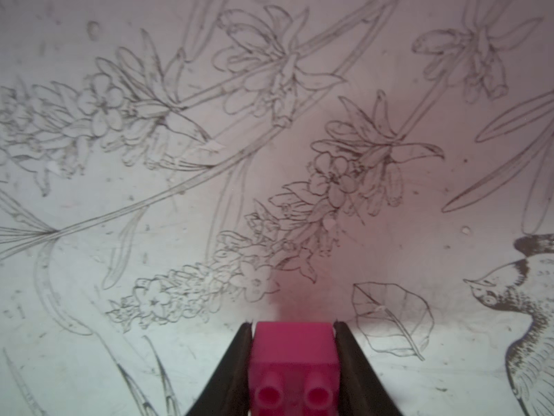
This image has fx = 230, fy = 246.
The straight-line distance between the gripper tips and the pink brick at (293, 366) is 0.021 metres.
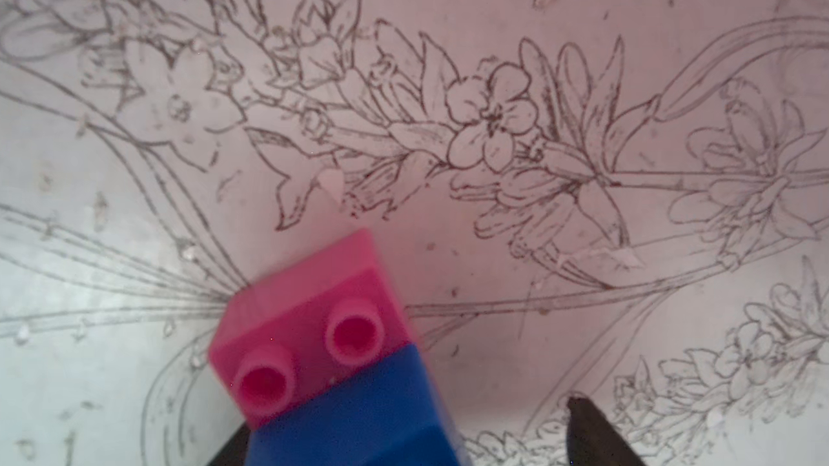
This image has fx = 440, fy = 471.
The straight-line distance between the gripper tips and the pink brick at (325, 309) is 0.039 metres.
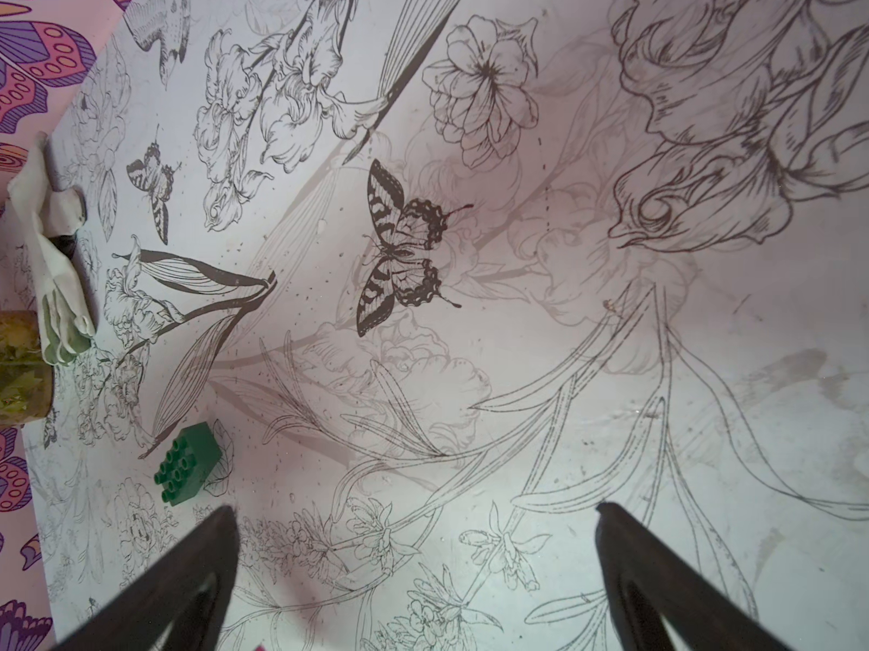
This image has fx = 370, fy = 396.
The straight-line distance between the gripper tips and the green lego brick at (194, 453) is 0.260 metres.
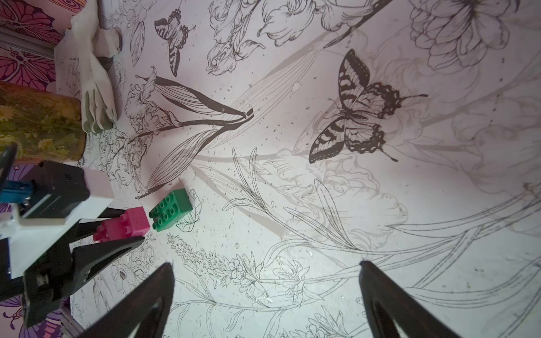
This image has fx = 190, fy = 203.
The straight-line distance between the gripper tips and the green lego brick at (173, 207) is 0.195 metres.
